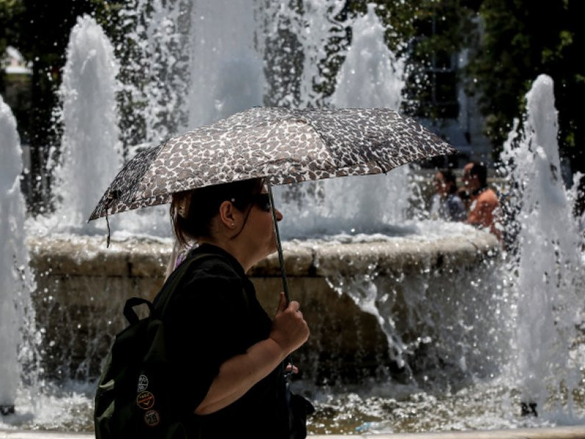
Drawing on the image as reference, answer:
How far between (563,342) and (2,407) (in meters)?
2.75

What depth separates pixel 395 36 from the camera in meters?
17.8

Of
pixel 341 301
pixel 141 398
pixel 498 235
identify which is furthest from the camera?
pixel 498 235

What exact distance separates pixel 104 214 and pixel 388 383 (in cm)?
387

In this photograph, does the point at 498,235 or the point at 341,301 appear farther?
the point at 498,235

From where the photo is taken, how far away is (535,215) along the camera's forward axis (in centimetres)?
638

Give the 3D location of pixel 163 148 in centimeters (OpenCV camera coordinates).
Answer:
(-29, -16, 265)

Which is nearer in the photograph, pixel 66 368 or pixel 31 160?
pixel 66 368

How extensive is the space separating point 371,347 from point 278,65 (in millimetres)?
7801

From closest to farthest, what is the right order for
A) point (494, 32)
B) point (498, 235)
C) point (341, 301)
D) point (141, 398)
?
1. point (141, 398)
2. point (341, 301)
3. point (498, 235)
4. point (494, 32)

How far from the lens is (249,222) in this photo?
99.2 inches

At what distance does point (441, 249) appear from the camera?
646cm

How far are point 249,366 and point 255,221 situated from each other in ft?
1.11

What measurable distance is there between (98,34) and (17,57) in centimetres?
1924

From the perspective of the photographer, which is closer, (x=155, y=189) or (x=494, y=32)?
(x=155, y=189)

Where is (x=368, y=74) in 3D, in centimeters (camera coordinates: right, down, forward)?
(56, -107, 889)

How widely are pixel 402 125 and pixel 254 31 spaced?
21.4ft

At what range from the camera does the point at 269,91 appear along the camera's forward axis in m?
11.1

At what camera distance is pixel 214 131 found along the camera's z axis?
265 cm

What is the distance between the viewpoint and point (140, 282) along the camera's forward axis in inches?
238

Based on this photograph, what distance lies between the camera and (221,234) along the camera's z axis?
2494 millimetres

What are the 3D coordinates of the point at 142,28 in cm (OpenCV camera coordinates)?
(-187, -237, 1473)

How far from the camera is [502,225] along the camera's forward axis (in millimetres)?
9595
